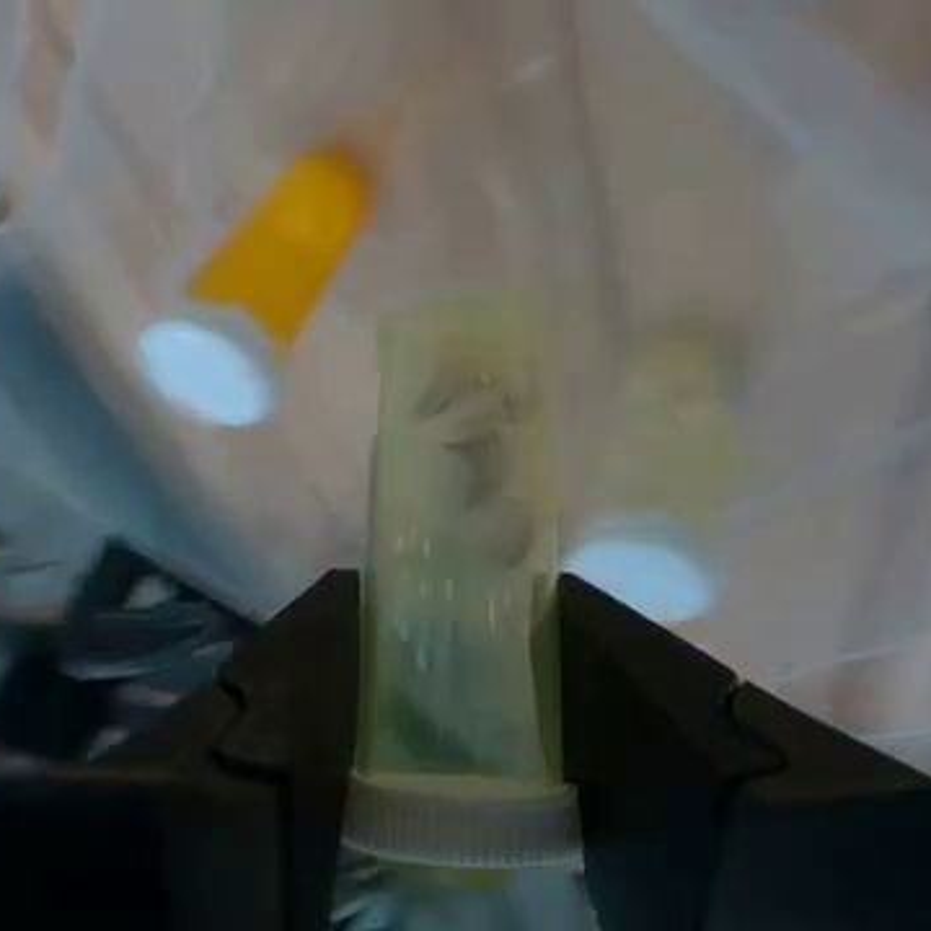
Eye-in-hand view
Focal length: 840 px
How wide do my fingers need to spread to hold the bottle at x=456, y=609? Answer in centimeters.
It measures about 2.3 centimeters.

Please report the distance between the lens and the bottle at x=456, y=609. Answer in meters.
Roughly 0.095 meters.

